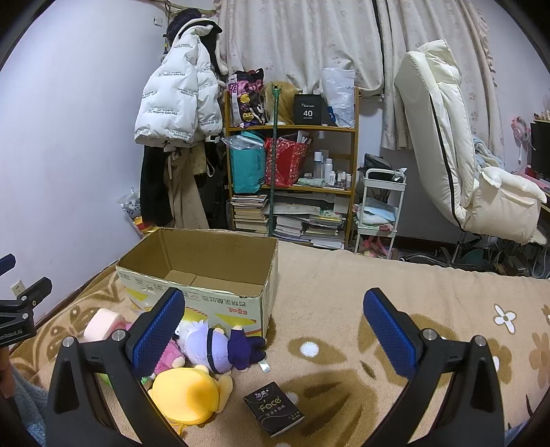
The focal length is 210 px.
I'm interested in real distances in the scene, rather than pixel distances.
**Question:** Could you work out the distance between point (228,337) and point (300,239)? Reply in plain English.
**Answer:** I'd say 38.1 inches.

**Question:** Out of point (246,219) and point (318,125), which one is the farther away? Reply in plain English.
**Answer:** Point (246,219), it's more distant.

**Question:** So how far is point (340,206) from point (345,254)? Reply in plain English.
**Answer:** Roughly 26.7 inches.

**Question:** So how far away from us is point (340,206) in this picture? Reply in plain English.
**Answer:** I'd estimate 45.1 inches.

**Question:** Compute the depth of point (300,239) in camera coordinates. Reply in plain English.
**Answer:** I'd say 47.7 inches.

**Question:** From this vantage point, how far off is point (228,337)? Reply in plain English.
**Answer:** That's 10.7 inches.

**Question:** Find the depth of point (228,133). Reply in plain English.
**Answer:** Roughly 41.3 inches from the viewpoint.

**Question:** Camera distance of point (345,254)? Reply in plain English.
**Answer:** I'd estimate 20.5 inches.

